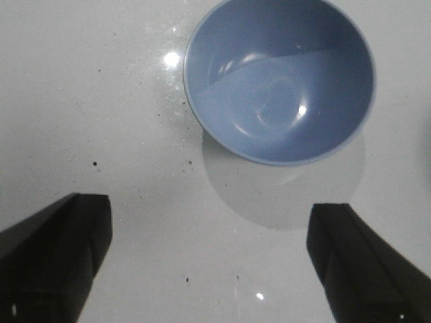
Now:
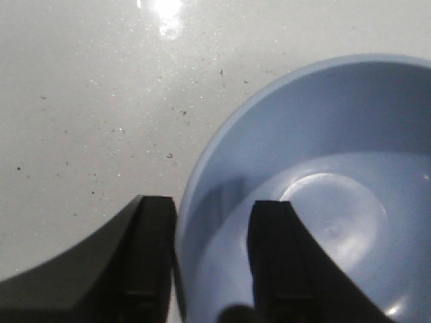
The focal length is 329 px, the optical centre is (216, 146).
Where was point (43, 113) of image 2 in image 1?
[115, 43]
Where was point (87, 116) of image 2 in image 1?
[139, 44]
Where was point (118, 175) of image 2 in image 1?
[156, 74]
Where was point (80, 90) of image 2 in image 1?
[135, 31]
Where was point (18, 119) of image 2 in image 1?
[101, 46]
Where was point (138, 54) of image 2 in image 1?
[168, 13]
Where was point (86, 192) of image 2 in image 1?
[138, 83]
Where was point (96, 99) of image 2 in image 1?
[144, 36]
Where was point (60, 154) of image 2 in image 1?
[124, 64]
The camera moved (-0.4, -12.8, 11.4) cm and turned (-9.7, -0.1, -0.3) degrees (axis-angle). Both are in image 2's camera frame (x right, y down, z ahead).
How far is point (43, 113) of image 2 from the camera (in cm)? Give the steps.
In image 1: (115, 43)
Lens distortion: small
Without the rotation = (115, 43) rotated by (9.7, 0.1, 0.3) degrees = (109, -23)
Disparity in y = -23 - 113 = -136 px
Pixels from centre = -23 - 146 = -169 px
Depth = (focal length × move down - pixels from centre × move ahead) / disparity = (329 × (-12.8) - (-169) × 11.4) / (-136) = (-4211.2 - (-1926.6)) / (-136) = -2284.6 / (-136) = 16.8 cm
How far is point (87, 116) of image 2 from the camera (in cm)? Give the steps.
In image 1: (139, 44)
Lens distortion: small
Without the rotation = (139, 44) rotated by (9.7, 0.1, 0.3) degrees = (135, -21)
Disparity in y = -21 - 116 = -137 px
Pixels from centre = -21 - 146 = -167 px
Depth = (focal length × move down - pixels from centre × move ahead) / disparity = (329 × (-12.8) - (-167) × 11.4) / (-137) = (-4211.2 - (-1903.8)) / (-137) = -2307.4 / (-137) = 16.8 cm
